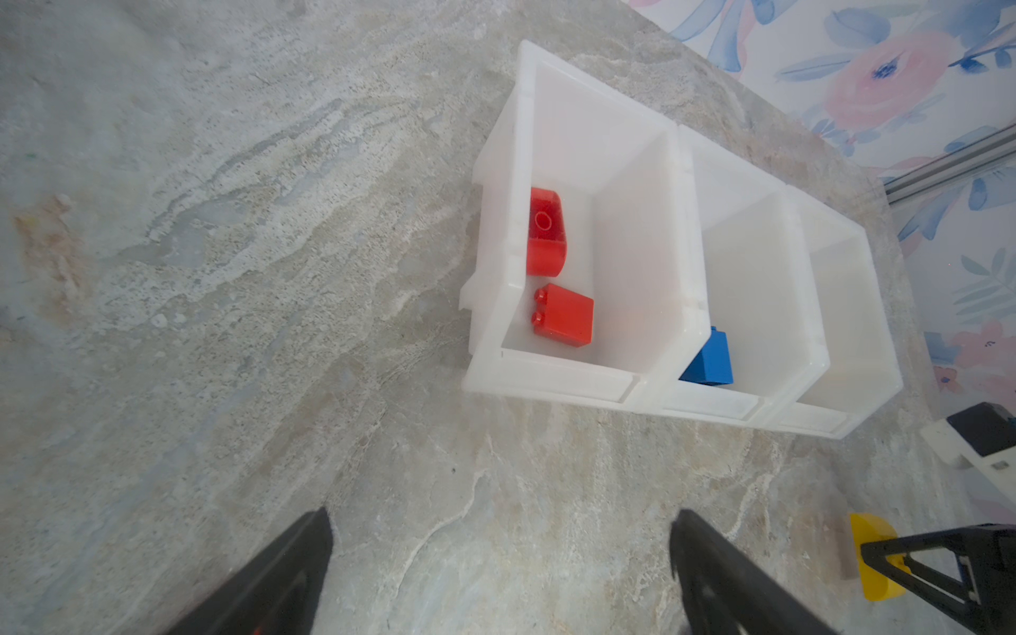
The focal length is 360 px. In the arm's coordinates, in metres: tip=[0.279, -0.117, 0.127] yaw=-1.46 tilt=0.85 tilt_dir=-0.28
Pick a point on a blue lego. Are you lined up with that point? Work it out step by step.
Blue lego: pixel (707, 371)
Where the gripper would land if lowered straight down: (411, 486)
Error right in the image ≈ 0.207 m
Error up in the image ≈ 0.067 m
Image right, in the arm's axes = (cos(yaw), sin(yaw)) = (cos(-1.46), sin(-1.46)) = (0.111, -0.994)
Image up, in the arm's axes = (-sin(yaw), cos(yaw)) = (0.994, 0.111)
Move = error right × image right + error up × image up = 0.207 × (0.111, -0.994) + 0.067 × (0.994, 0.111) = (0.090, -0.198) m
Goal = tip + move = (0.279, -0.117) + (0.090, -0.198) = (0.369, -0.315) m
Distance to move = √(0.090² + (-0.198)²) = 0.217 m
Lined up (within 0.02 m)? 0.217 ≥ 0.02, so no
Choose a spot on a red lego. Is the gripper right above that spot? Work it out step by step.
Red lego: pixel (562, 318)
Where the gripper would land if lowered straight down: (411, 486)
Error right in the image ≈ 0.092 m
Error up in the image ≈ 0.096 m
Image right, in the arm's axes = (cos(yaw), sin(yaw)) = (cos(-1.46), sin(-1.46)) = (0.111, -0.994)
Image up, in the arm's axes = (-sin(yaw), cos(yaw)) = (0.994, 0.111)
Move = error right × image right + error up × image up = 0.092 × (0.111, -0.994) + 0.096 × (0.994, 0.111) = (0.106, -0.081) m
Goal = tip + move = (0.279, -0.117) + (0.106, -0.081) = (0.385, -0.198) m
Distance to move = √(0.106² + (-0.081)²) = 0.133 m
Lined up (within 0.02 m)? 0.133 ≥ 0.02, so no
